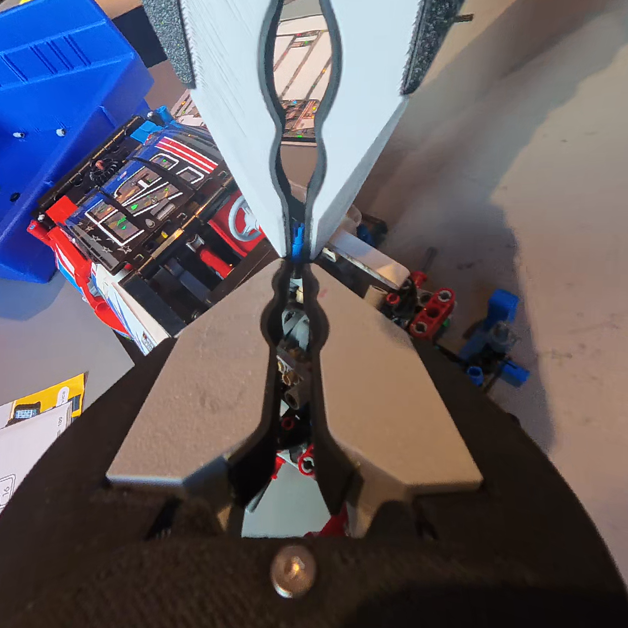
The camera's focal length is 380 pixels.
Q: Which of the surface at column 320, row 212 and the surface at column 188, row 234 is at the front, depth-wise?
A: the surface at column 320, row 212
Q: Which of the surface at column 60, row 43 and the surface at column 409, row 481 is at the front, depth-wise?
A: the surface at column 409, row 481
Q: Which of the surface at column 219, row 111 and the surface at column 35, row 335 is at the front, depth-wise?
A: the surface at column 219, row 111
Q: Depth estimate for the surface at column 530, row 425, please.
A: approx. 14.6 centimetres
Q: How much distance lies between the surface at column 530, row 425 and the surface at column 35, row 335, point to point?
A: approx. 29.3 centimetres
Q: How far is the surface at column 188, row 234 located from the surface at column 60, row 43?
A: approx. 30.1 centimetres
